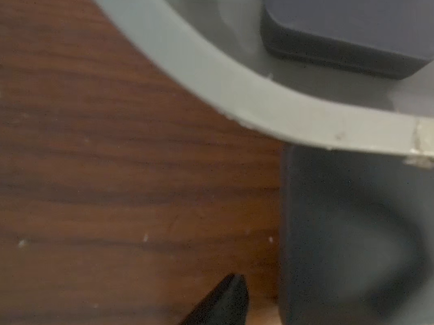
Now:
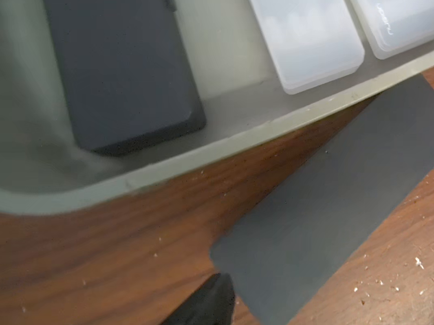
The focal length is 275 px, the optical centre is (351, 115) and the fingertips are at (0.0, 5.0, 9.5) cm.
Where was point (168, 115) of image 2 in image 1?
[406, 41]
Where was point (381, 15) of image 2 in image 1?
out of view
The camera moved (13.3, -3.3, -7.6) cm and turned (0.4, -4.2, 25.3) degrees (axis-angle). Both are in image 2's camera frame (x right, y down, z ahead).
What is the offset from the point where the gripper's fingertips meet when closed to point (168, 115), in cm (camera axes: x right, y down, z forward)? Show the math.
Same point in image 1: (406, 41)
Lens distortion: small
Without the rotation = (406, 41) rotated by (-0.4, 4.2, -25.3) degrees = (389, 21)
Parallax in x = 389 - 168 = 221 px
Pixels from centre = 389 - 351 = 38 px
Depth = (focal length · move right - pixels from centre · move ahead) / parallax = (275 · 13.3 - 38 · (-7.6)) / 221 = (3657.5 - (-288.8)) / 221 = 3946.3 / 221 = 17.9 cm
Right of the camera = (x - centre x) · depth / focal length = (168 - 351) · 17.9 / 275 = -11.9 cm
Down from the camera = (y - centre y) · depth / focal length = (115 - 115) · 17.9 / 275 = 0.0 cm
Offset = (right, down, depth) - fingertips = (-11.9, 0.0, 17.9) - (0.0, 5.0, 9.5) = (-11.9, -5.0, 8.4) cm
Is that point where the fingertips would close? no
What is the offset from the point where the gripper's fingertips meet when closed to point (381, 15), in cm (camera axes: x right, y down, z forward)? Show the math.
Same point in image 1: out of view, so can't triangulate
Depth ≈ 22.2 cm
Right of the camera ≈ 2.4 cm
Down from the camera ≈ -7.6 cm
Offset = (right, down, depth) - fingertips = (2.4, -7.6, 22.2) - (0.0, 5.0, 9.5) = (2.4, -12.6, 12.7) cm
Is that point where the fingertips would close? no
